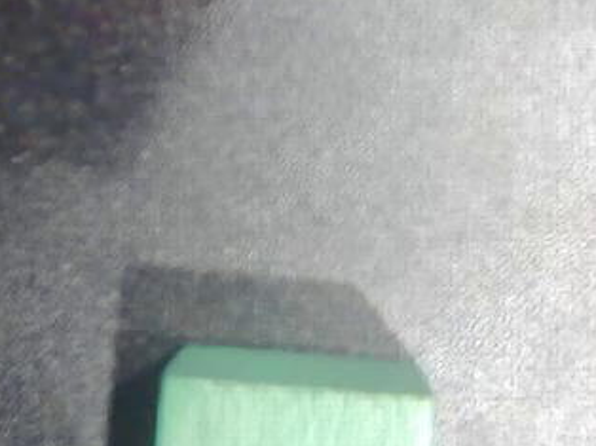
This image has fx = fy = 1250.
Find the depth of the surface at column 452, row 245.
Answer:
Its depth is about 161 millimeters.
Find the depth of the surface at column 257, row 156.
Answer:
Its depth is about 158 millimeters.
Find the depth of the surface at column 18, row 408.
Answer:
Its depth is about 155 millimeters.
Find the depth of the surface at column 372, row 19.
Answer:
Its depth is about 160 millimeters.
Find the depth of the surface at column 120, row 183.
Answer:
Its depth is about 156 millimeters.
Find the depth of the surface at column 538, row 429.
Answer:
Its depth is about 162 millimeters.
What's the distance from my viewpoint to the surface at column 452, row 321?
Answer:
Maybe 161 millimeters.
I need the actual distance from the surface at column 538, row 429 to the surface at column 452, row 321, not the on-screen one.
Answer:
roughly 18 millimeters
